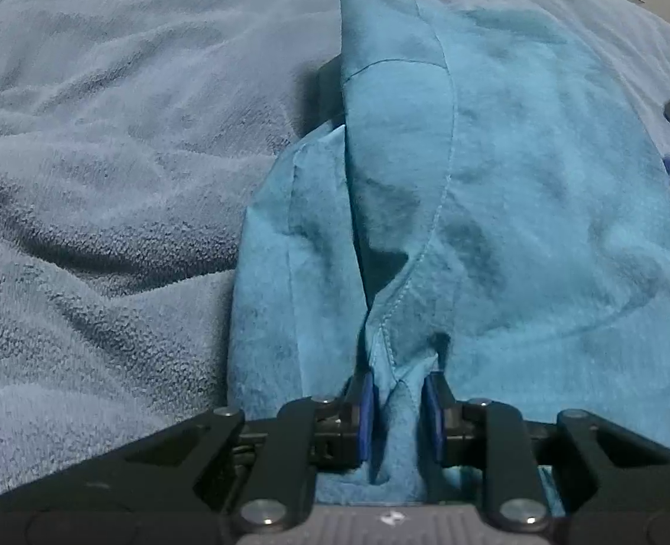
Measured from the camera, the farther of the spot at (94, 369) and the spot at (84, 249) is the spot at (84, 249).
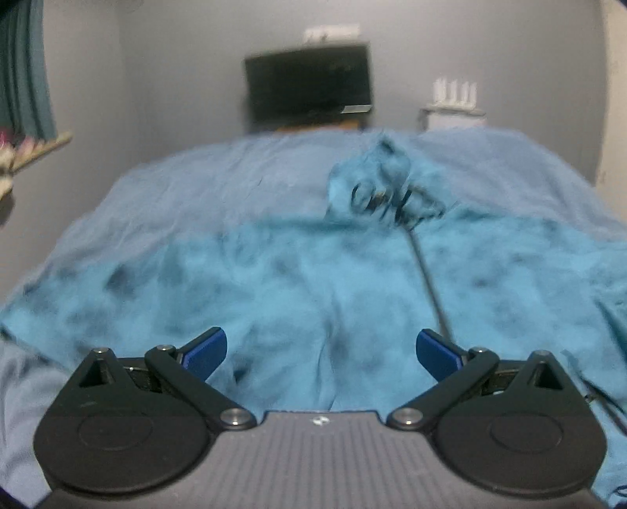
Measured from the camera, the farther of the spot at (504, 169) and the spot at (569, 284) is the spot at (504, 169).
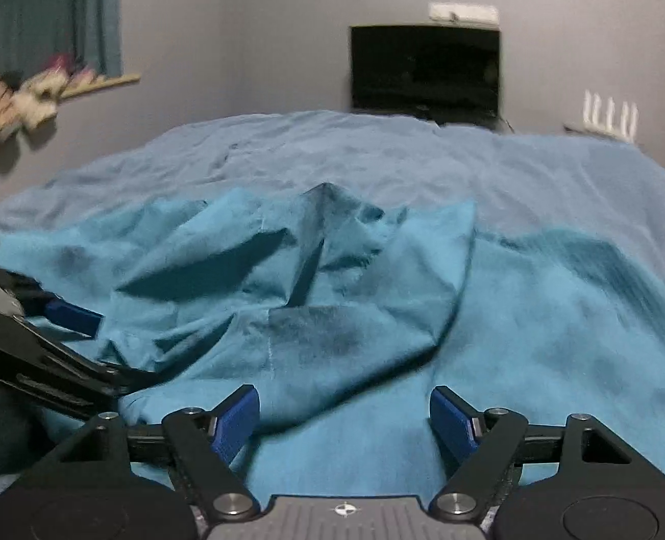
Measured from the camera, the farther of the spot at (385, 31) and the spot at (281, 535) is the spot at (385, 31).
